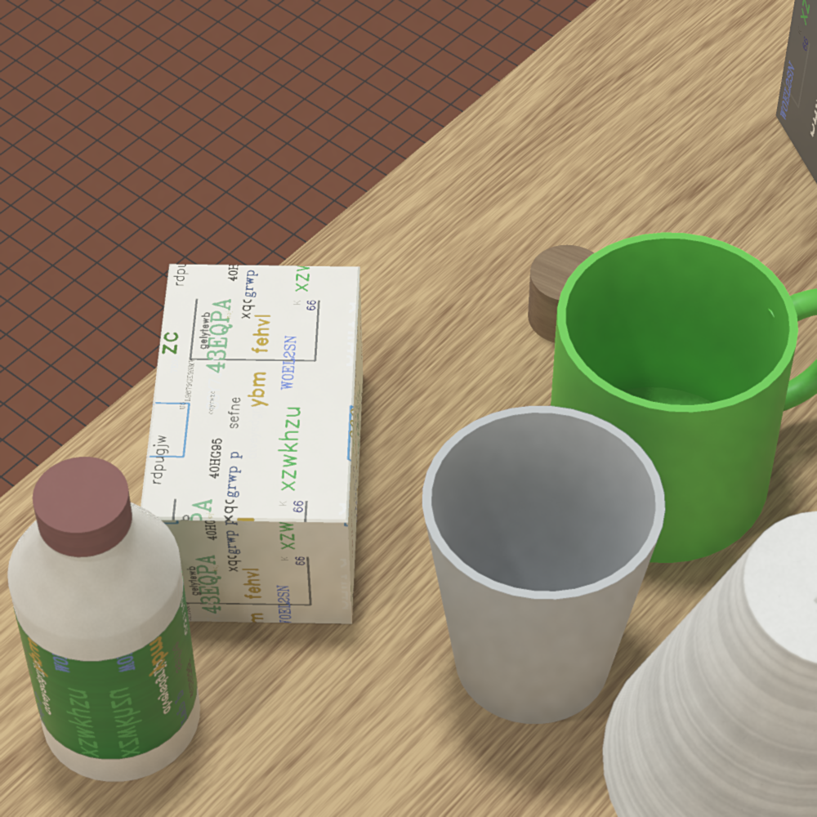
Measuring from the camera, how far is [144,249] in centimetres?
206.1

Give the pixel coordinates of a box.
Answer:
(260, 439)

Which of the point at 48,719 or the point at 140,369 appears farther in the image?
the point at 140,369

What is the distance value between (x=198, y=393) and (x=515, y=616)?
15.6 cm

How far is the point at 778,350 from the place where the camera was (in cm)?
83.8

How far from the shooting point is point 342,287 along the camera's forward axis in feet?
2.825

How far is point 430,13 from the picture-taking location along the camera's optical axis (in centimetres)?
226.3

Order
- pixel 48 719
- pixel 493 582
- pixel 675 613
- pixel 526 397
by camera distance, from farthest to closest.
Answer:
pixel 526 397 > pixel 675 613 > pixel 48 719 > pixel 493 582

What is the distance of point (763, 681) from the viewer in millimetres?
511

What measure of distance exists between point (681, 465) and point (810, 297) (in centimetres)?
8.2

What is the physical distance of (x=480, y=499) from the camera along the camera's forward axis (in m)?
0.801

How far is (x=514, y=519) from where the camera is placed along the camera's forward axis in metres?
0.816

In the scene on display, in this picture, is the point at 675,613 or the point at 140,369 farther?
the point at 140,369

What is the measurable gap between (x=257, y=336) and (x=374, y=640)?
0.119m

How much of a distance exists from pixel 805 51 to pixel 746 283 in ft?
0.536

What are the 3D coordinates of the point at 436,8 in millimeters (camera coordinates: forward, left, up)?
(2268, -28, 395)

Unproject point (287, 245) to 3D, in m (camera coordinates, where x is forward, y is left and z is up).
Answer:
(2.064, 0.109, 0.147)

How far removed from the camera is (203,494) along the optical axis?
0.799 meters
